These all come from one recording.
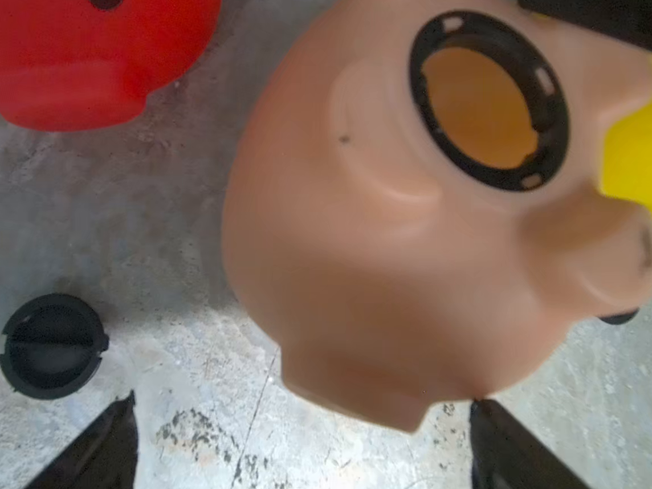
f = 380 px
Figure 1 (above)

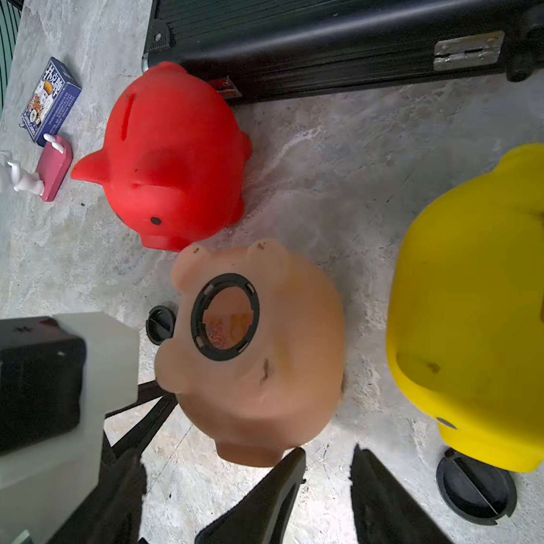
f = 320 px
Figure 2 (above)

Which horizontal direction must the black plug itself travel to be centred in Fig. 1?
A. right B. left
A
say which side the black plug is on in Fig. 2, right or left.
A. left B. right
B
